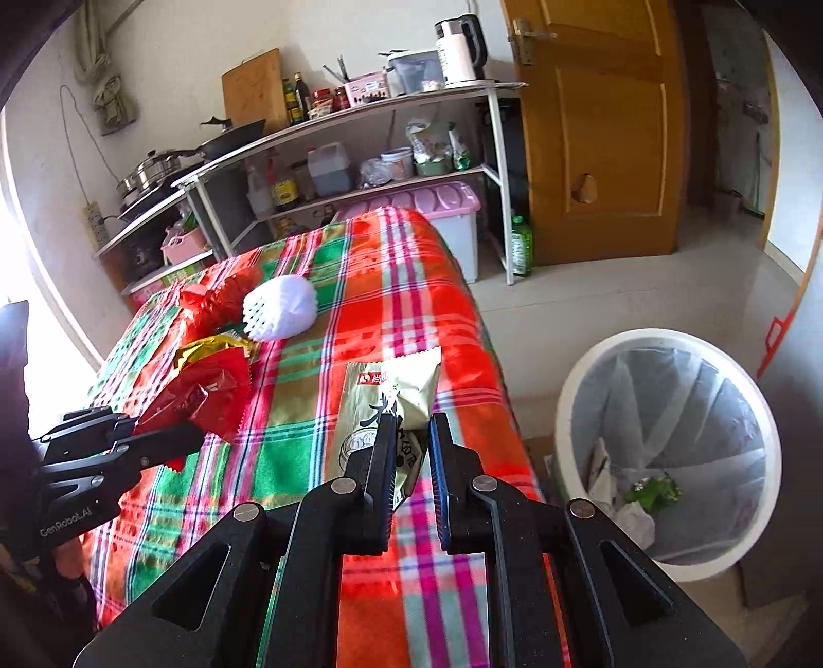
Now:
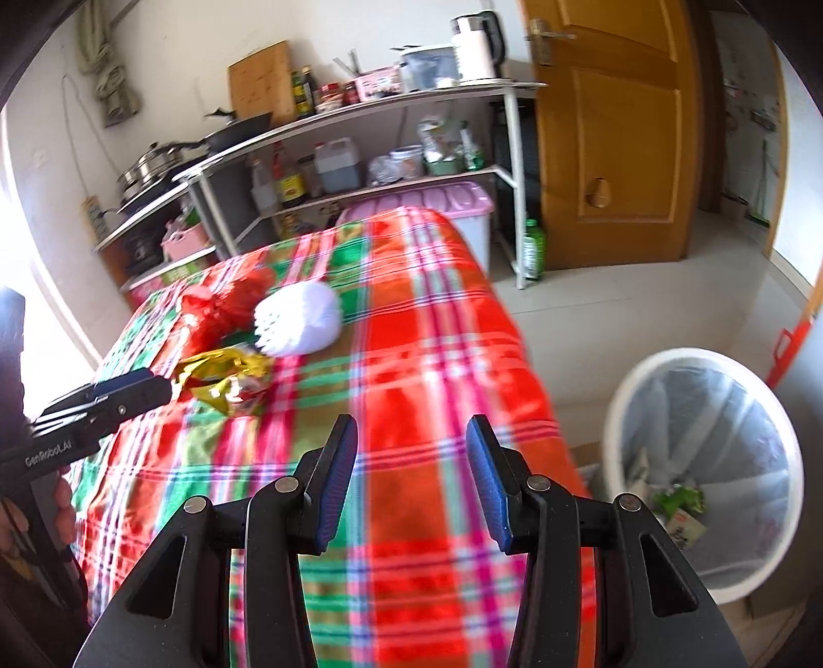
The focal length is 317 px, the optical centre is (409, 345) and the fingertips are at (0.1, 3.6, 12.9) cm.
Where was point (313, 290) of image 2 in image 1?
[290, 282]
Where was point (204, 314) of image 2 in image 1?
[200, 308]
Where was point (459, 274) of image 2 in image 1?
[423, 265]
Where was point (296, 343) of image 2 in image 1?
[275, 328]
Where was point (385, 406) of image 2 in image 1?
[346, 378]
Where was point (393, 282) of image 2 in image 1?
[366, 275]
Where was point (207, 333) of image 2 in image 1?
[201, 324]
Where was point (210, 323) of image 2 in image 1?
[204, 316]
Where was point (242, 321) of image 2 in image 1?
[233, 314]
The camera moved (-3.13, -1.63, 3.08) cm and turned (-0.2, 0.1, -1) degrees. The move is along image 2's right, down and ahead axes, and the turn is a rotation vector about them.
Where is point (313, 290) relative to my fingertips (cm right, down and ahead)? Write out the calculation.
Same point in image 1: (290, 282)
Lens distortion: too large to triangulate
Estimated depth: about 23.6 cm
Right of the camera: about -7.5 cm
Down from the camera: about -4.2 cm
From the fingertips = (right, down, depth) - fingertips = (-7.5, -4.2, 23.6) - (0.1, 3.6, 12.9) = (-7.6, -7.8, 10.7) cm
Between the fingers? no
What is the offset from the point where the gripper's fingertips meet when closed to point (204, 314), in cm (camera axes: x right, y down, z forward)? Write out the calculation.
Same point in image 1: (200, 308)
Lens distortion: too large to triangulate
Estimated depth: about 26.9 cm
Right of the camera: about -20.6 cm
Down from the camera: about -3.1 cm
From the fingertips = (right, down, depth) - fingertips = (-20.6, -3.1, 26.9) - (0.1, 3.6, 12.9) = (-20.7, -6.7, 14.0) cm
Between the fingers? no
